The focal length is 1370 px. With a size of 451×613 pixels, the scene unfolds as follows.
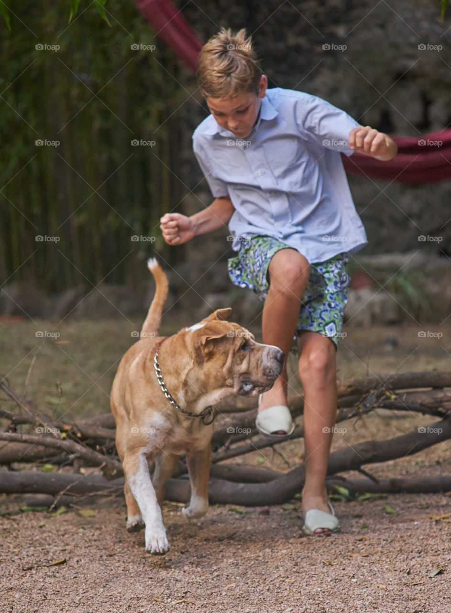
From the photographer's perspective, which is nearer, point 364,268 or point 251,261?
point 251,261

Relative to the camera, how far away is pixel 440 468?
628 centimetres

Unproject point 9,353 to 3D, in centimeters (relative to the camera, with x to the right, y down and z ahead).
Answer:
(-168, 37, 1068)

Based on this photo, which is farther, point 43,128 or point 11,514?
point 43,128

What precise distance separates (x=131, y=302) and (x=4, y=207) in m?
2.39

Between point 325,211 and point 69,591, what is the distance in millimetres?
1829

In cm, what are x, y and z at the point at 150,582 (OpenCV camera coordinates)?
(-21, 76, 380)

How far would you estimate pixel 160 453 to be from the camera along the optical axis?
4922 millimetres

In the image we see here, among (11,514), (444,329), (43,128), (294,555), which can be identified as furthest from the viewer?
(43,128)

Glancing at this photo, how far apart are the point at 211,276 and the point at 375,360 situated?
4437mm

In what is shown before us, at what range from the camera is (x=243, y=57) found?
449cm

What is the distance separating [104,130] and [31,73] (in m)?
0.96

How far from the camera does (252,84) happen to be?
452cm

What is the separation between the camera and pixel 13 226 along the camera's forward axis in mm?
15672

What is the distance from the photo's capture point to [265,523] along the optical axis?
5.00m

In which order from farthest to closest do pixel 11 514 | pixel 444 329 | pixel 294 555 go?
pixel 444 329
pixel 11 514
pixel 294 555

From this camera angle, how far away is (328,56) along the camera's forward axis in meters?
13.8

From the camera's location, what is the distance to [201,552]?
4.35 m

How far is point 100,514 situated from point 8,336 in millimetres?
6586

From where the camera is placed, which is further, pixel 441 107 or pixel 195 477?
pixel 441 107

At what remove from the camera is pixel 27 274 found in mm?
16000

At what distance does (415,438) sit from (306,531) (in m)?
0.95

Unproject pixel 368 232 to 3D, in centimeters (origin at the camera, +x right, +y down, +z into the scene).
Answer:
(149, -77, 1430)
